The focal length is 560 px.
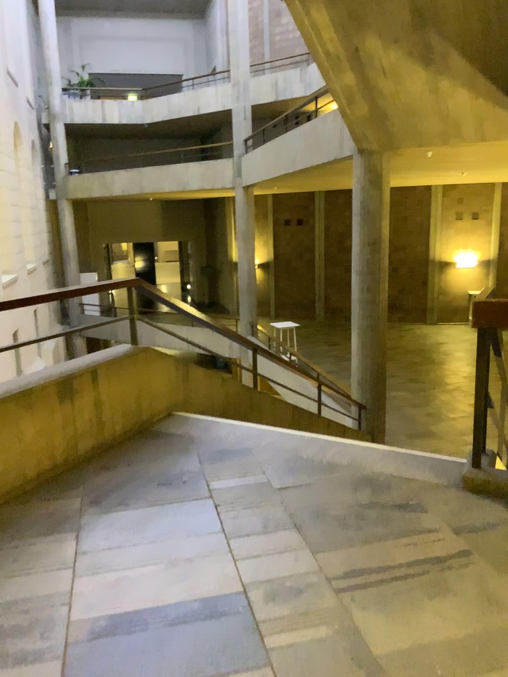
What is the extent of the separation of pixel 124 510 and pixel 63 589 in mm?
568

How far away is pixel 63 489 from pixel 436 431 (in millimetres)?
2106

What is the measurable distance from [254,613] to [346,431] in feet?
5.93

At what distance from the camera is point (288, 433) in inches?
137

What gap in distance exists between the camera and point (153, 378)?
369 cm

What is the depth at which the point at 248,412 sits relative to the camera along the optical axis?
4.02 meters

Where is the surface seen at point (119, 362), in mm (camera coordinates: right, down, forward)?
(-818, 191, 3441)

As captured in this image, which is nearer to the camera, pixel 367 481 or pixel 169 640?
pixel 169 640

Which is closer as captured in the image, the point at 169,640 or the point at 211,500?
the point at 169,640

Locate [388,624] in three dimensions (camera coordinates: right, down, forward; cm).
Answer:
(44, 95, 182)

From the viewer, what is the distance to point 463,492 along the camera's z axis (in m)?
2.68

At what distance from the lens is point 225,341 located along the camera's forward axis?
4723 millimetres

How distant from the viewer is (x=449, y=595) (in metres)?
1.96

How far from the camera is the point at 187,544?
230 centimetres

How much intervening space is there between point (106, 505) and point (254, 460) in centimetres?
85

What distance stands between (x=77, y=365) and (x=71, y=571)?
1.27m

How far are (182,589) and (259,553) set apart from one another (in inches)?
14.0

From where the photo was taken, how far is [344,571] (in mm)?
2094

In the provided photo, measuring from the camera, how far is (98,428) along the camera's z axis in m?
3.26

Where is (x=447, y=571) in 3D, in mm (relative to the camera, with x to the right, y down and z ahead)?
(719, 889, 2084)
